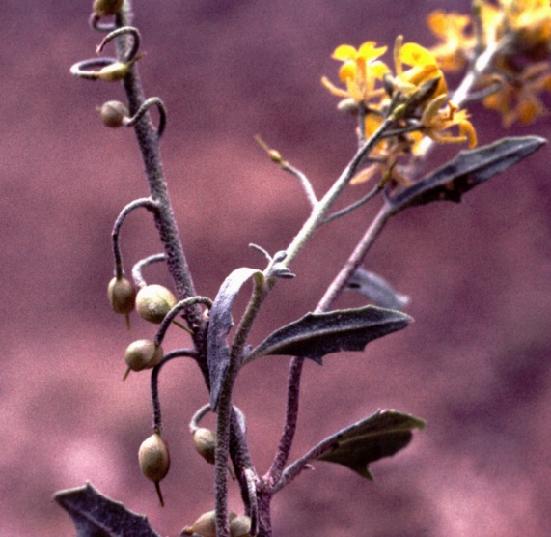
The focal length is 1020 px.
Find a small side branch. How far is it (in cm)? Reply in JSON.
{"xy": [119, 224], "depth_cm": 13.1}
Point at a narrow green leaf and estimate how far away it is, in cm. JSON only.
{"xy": [331, 333], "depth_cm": 13.6}
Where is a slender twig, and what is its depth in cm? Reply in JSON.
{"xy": [160, 185], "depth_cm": 14.2}
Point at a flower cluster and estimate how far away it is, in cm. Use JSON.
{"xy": [399, 100], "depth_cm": 15.2}
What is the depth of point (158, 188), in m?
0.141
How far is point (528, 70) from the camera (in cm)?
20.0
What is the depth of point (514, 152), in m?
0.160
